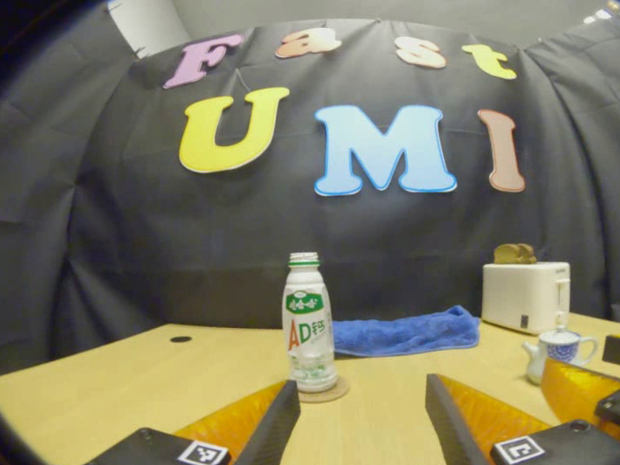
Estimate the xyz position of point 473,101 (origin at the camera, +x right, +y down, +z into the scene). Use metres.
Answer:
(0.492, -0.508, 0.699)

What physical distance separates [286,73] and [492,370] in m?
1.037

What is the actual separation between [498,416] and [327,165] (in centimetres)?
70.0

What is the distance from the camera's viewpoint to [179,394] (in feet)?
1.055

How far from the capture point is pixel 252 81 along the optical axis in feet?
2.617

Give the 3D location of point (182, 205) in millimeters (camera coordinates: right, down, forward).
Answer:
(-375, -97, 757)

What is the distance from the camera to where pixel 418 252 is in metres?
0.667

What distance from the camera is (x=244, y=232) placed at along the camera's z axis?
72.6 cm

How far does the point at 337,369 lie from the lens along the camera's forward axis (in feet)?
1.384

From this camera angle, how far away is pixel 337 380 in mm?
364

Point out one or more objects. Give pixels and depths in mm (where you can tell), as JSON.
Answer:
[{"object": "round coaster", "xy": [325, 396], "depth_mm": 319}, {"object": "water bottle", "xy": [308, 326]}]

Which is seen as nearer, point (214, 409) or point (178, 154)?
point (214, 409)

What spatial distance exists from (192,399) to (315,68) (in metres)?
1.012

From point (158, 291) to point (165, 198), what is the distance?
0.314m

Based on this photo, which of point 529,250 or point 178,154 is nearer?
point 529,250

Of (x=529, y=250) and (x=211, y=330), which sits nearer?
(x=529, y=250)

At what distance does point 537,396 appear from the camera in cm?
19.7

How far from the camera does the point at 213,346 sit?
1.852ft
